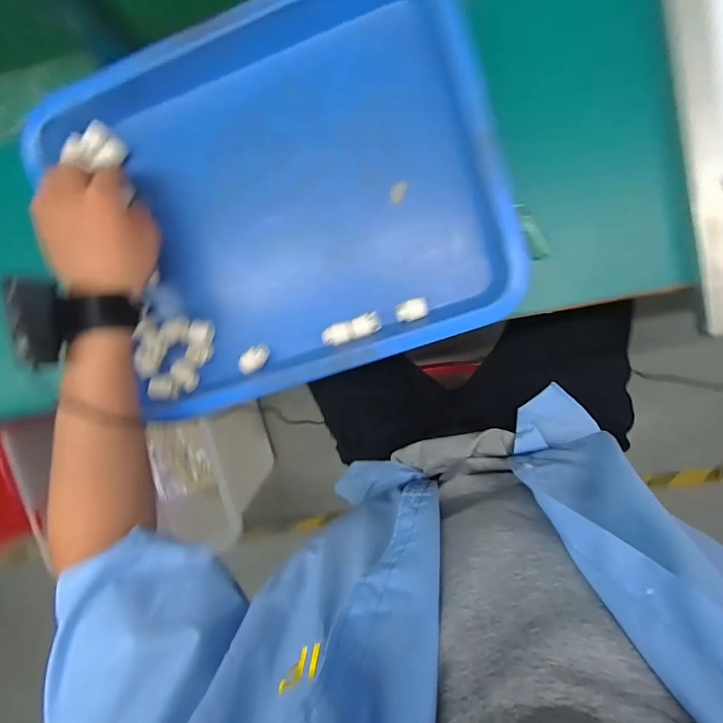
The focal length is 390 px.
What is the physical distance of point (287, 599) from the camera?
0.950ft

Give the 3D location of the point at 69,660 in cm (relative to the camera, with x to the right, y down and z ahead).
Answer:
(-19.9, 20.4, 26.6)

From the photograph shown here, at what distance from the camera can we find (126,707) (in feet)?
0.741

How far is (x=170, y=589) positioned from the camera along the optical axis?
0.954 ft

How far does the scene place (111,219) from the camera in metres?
0.337

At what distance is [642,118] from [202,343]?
501 mm

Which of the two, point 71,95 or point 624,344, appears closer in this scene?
point 71,95

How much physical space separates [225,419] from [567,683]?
1003 mm

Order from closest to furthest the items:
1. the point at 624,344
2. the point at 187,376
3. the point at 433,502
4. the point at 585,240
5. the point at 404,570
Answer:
the point at 404,570
the point at 433,502
the point at 187,376
the point at 585,240
the point at 624,344

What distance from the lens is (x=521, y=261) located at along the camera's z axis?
350 millimetres

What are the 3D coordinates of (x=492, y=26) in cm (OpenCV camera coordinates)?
(15.5, -39.6, 46.1)

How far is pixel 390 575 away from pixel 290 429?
94.5 cm

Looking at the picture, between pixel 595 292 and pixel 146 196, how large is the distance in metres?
0.524

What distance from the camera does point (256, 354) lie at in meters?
0.402

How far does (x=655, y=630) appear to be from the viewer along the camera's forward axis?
0.206m

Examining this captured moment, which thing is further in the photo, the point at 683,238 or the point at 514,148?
the point at 514,148

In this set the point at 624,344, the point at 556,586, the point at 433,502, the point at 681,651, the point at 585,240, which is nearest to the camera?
the point at 681,651

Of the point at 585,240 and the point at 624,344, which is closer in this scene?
the point at 585,240

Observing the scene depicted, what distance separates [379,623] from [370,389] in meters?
0.379

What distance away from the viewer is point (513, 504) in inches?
13.87

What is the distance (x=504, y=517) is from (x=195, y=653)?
245mm

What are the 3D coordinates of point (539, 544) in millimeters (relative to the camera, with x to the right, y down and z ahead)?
(129, 133, 283)

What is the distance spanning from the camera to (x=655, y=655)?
0.655 ft
